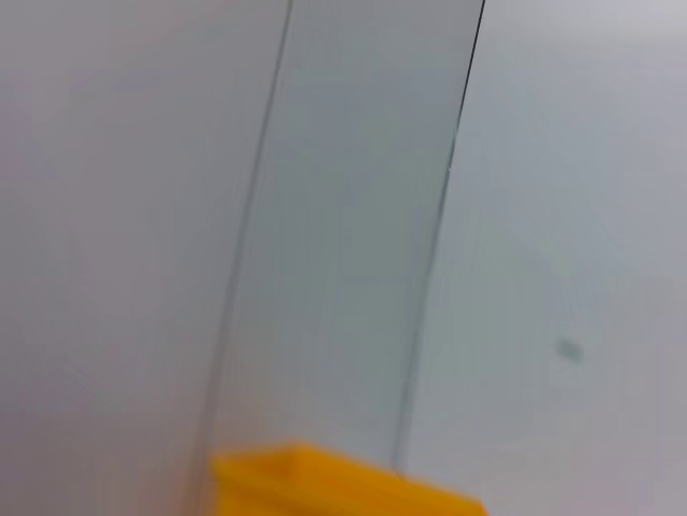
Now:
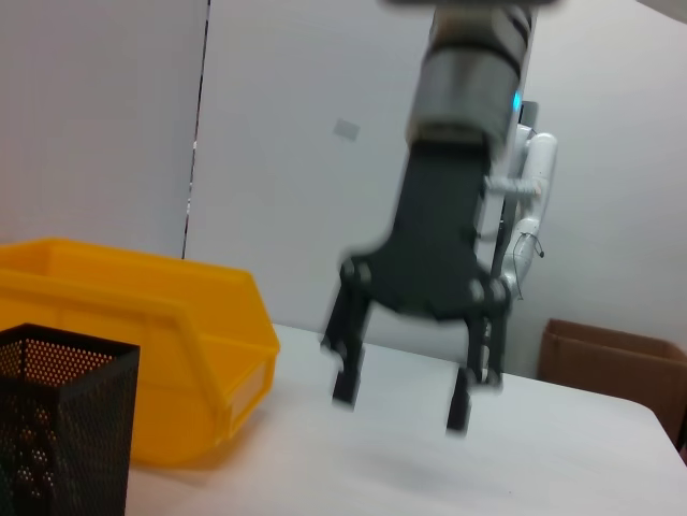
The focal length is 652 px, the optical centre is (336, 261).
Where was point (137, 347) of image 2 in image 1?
out of view
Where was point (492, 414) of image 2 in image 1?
out of view
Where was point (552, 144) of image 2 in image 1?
out of view
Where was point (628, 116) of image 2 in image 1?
out of view
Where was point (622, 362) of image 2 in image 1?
out of view
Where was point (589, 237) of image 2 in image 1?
out of view
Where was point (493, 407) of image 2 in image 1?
out of view
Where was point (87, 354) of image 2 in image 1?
out of view
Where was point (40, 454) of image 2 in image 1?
out of view
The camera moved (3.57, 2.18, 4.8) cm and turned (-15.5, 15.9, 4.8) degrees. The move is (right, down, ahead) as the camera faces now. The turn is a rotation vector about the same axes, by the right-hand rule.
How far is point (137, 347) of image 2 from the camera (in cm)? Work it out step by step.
Same point in image 1: out of view, so can't triangulate
Depth by eye ≈ 34.9 cm
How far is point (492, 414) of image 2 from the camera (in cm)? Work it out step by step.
Same point in image 1: out of view, so can't triangulate
Depth by eye ≈ 63.3 cm
